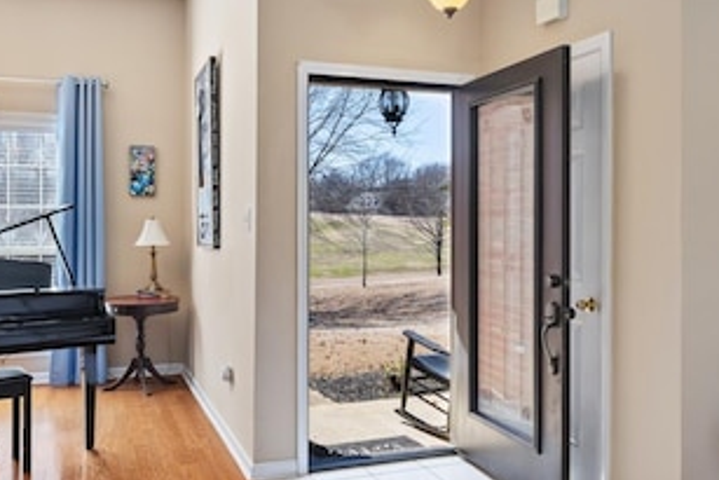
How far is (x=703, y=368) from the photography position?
264 cm

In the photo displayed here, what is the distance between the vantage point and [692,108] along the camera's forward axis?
8.50ft

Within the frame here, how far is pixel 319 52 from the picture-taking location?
339cm

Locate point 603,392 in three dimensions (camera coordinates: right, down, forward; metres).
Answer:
(1.06, 0.67, 2.97)

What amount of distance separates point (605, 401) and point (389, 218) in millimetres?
3224

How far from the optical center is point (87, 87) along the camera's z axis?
5096 mm

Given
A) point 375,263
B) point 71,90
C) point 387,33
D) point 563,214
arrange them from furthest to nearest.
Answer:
1. point 375,263
2. point 71,90
3. point 387,33
4. point 563,214

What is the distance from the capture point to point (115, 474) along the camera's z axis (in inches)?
132

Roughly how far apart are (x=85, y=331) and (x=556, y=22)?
117 inches

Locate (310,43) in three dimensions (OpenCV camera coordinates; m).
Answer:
(-0.27, -1.03, 3.37)

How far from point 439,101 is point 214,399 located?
10.8 ft

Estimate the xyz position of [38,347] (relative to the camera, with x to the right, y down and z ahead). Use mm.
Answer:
(-1780, 594, 3427)

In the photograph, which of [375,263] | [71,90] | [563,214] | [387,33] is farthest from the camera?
[375,263]

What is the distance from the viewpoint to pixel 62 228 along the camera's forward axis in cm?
509

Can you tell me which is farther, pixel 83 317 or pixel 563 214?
pixel 83 317

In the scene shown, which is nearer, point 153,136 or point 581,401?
point 581,401

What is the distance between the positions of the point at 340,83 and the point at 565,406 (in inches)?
77.5

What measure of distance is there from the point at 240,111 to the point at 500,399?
2104 millimetres

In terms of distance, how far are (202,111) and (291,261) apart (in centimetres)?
176

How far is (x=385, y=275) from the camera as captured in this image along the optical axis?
6018 mm

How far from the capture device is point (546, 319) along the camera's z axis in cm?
300

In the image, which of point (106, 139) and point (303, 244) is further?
point (106, 139)

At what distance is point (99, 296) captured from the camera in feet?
12.0
